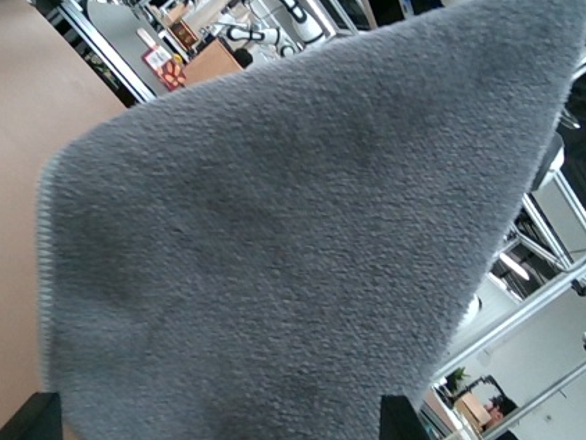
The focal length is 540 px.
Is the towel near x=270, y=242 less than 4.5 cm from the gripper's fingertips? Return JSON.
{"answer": false}
